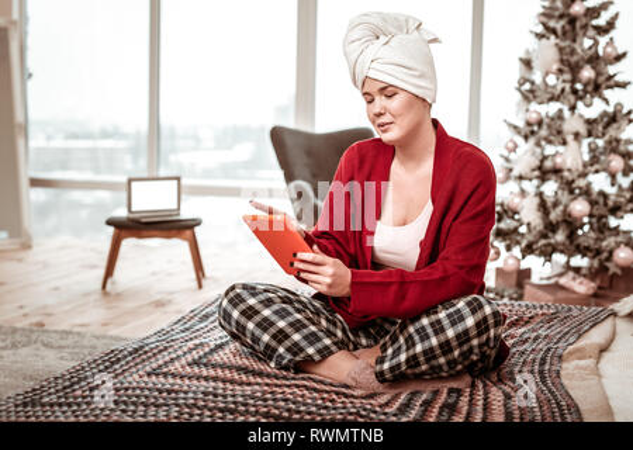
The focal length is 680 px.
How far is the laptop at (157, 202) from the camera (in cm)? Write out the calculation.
Edge pixels: (126, 199), (181, 199)
Actual size ≈ 29.5 cm
Apparent size = 181 - 126 = 55 px
Depth = focal length · actual size / apparent size = 680 · 29.5 / 55 = 364.7 cm
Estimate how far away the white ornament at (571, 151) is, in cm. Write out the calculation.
Edge pixels: (569, 135), (575, 171)
Actual size ≈ 18.2 cm
Apparent size = √((575 - 569)² + (171 - 135)²) = 36 px
Depth = focal length · actual size / apparent size = 680 · 18.2 / 36 = 343.8 cm
